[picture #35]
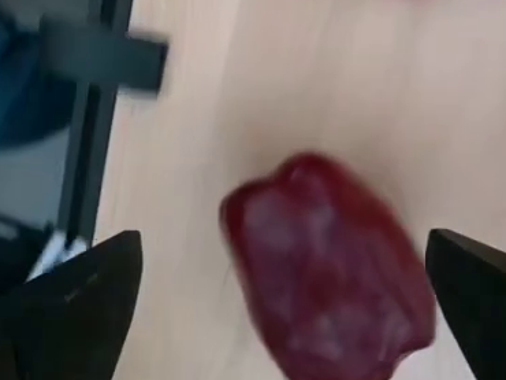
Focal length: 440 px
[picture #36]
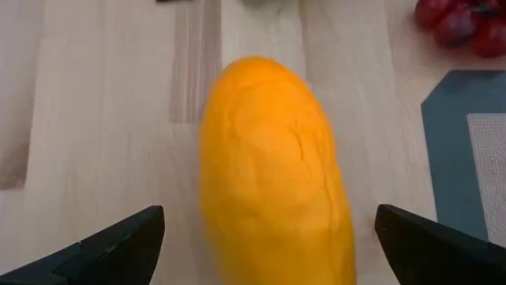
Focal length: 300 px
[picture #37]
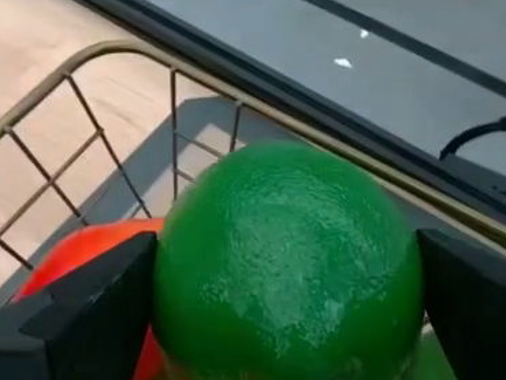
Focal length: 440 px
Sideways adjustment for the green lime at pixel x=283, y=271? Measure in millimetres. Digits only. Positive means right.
-3
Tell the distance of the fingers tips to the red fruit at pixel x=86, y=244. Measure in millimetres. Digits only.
82
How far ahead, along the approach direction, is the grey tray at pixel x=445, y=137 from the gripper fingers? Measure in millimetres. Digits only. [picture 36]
54
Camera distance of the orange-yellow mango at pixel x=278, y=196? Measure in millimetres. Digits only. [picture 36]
86
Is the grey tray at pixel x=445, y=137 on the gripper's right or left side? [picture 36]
right
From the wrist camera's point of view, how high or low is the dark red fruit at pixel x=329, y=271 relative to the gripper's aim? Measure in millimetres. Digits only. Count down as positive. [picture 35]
25
